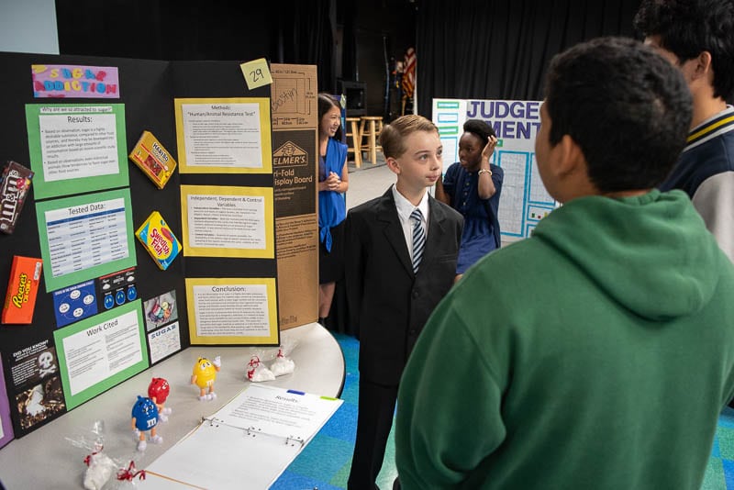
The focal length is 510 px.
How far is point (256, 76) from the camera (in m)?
1.301
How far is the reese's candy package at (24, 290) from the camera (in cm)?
100.5
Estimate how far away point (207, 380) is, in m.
1.210
